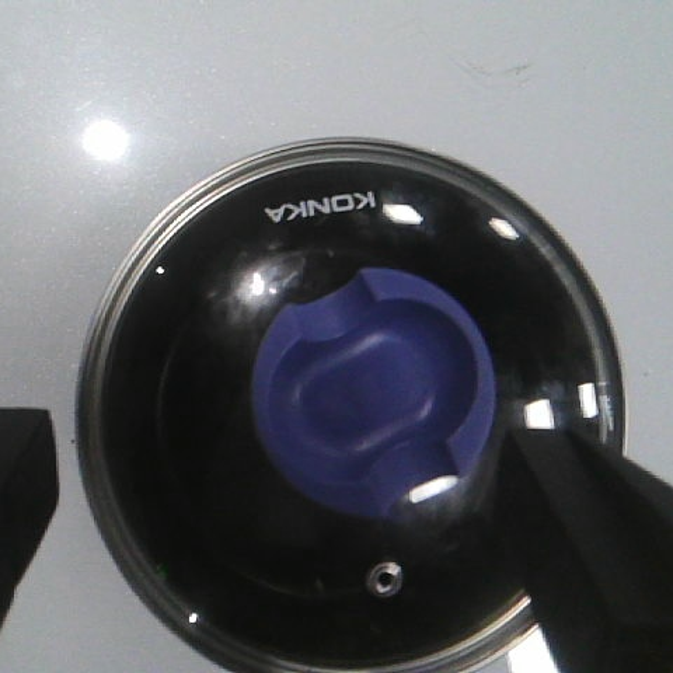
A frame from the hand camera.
The knob is at a depth of 17.4 centimeters.
The knob has a width of 6.1 centimeters.
